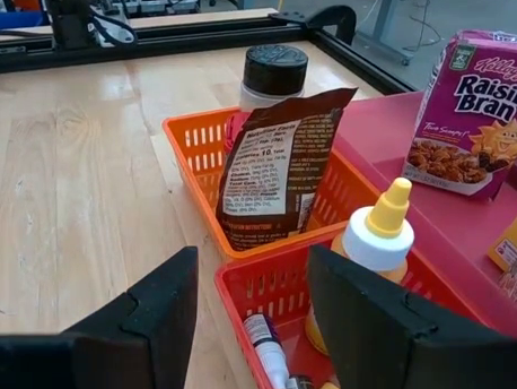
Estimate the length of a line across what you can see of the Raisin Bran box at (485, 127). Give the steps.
True span ≈ 12.3 cm
Edge pixels: (466, 194), (513, 35)
Apparent span = √((513 - 466)² + (194 - 35)²) = 166 px
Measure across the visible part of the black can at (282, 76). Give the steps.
True span ≈ 4.3 cm
Edge pixels: (243, 76), (305, 76)
Apparent span = 305 - 243 = 62 px
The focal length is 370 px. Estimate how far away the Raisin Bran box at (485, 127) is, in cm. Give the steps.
Distance = focal length · true span / apparent span = 370 · 12.3 / 166 = 27.4 cm
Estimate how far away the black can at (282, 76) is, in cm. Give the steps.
Distance = focal length · true span / apparent span = 370 · 4.3 / 62 = 25.7 cm
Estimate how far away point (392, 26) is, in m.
3.130
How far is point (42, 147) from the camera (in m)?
0.365
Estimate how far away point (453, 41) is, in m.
0.260
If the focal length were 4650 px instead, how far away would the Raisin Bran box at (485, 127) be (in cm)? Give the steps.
Distance = focal length · true span / apparent span = 4650 · 12.3 / 166 = 344.5 cm
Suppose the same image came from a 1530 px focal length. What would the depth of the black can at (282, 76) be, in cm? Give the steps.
Distance = focal length · true span / apparent span = 1530 · 4.3 / 62 = 106.1 cm
